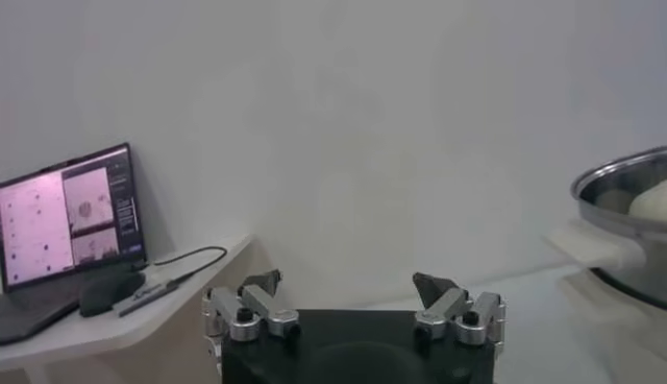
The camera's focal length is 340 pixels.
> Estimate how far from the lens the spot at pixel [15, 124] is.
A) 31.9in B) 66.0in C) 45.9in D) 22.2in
A
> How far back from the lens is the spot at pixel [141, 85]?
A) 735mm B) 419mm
A
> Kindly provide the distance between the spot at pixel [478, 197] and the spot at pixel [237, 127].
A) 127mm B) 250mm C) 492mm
C
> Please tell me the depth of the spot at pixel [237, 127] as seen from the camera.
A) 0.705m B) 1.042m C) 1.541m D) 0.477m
A
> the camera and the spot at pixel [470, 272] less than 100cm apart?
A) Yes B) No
A
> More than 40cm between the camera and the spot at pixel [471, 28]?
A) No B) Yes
B
